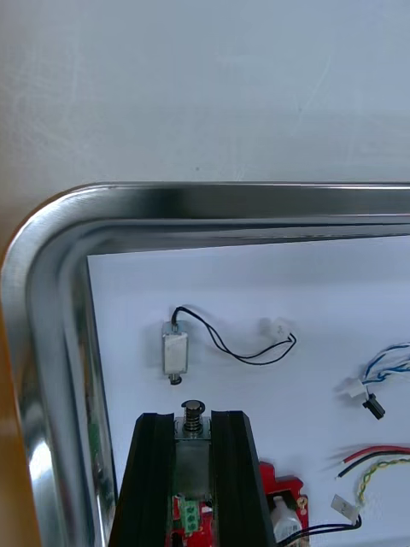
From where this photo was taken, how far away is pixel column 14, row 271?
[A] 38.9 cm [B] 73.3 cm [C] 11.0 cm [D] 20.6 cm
[C]
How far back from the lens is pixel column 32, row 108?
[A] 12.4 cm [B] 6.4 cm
[A]
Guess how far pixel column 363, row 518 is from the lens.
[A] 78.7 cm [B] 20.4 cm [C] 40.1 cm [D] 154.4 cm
[B]
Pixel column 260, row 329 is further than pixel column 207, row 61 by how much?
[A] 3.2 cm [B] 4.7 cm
[A]
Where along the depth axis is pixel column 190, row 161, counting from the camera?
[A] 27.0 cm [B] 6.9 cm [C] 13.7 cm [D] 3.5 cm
[C]
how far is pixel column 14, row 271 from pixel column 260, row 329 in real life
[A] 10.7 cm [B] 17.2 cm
[A]
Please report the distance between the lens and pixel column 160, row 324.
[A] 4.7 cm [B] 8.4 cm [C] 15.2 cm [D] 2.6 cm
[C]
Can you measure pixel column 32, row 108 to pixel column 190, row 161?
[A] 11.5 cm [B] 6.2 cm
[B]
